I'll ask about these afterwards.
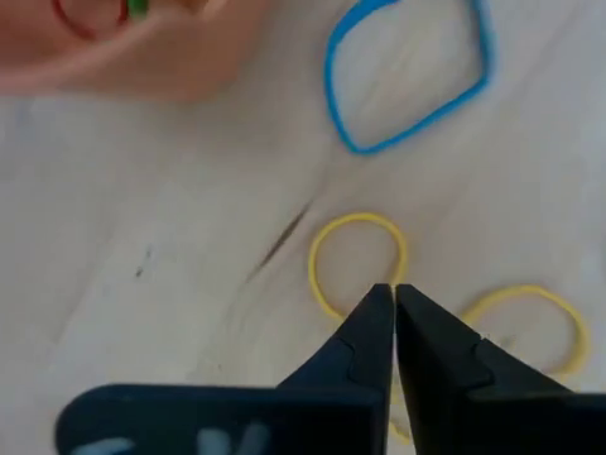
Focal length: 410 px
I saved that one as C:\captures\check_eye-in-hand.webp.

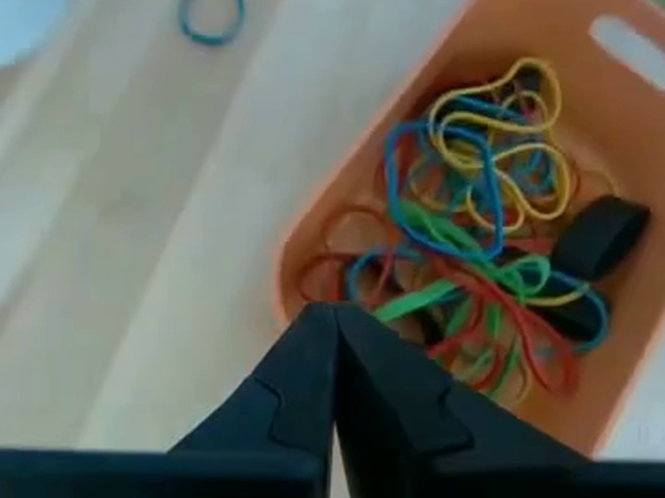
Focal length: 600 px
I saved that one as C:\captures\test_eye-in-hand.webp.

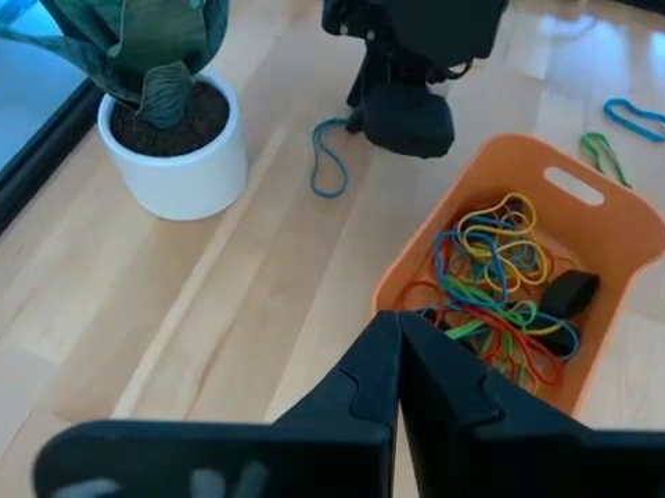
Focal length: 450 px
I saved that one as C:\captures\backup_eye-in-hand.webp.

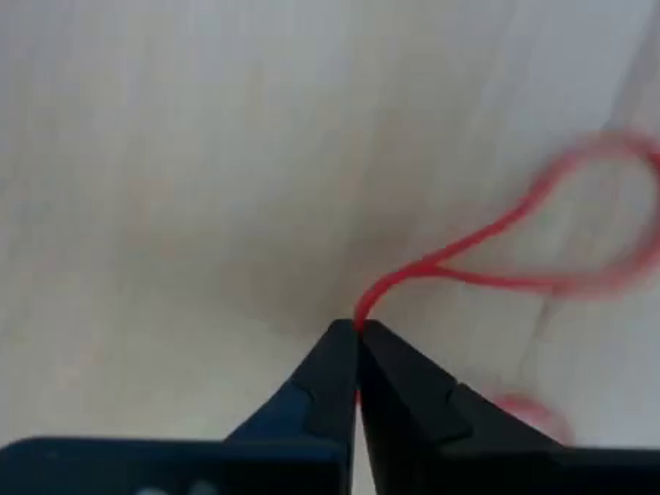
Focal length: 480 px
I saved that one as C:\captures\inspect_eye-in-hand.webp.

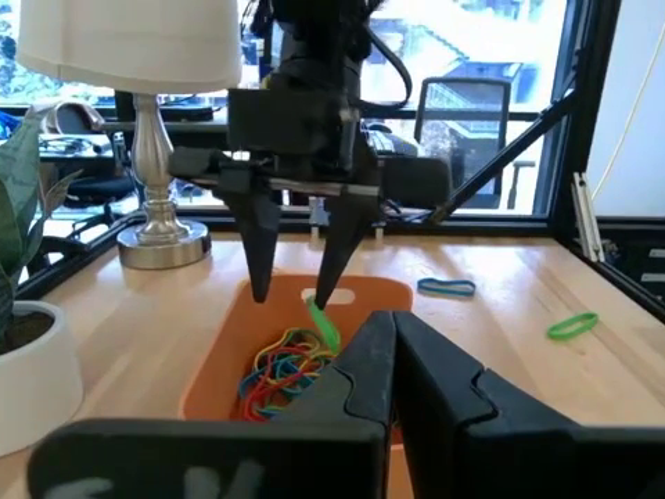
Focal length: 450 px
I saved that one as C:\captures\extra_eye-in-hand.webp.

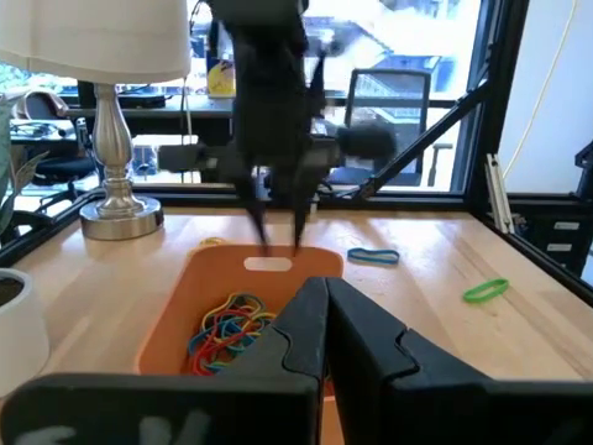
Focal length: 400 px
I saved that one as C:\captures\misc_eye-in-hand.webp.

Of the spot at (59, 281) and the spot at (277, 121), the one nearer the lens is the spot at (277, 121).
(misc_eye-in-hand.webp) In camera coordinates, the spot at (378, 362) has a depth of sixty-five millimetres.
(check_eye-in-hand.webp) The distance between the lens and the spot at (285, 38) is one hundred thirty-nine millimetres.
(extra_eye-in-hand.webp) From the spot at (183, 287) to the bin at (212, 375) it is two hundred ninety-five millimetres.
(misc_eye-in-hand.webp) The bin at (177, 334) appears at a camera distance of three hundred eleven millimetres.
